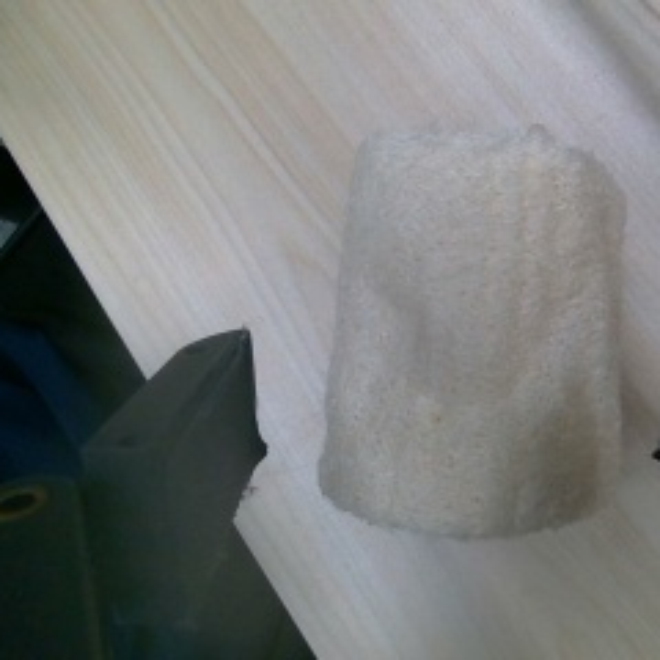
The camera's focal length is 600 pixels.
How wide should I open the fingers to get around the sponge roll at 479,331?

5.7 cm

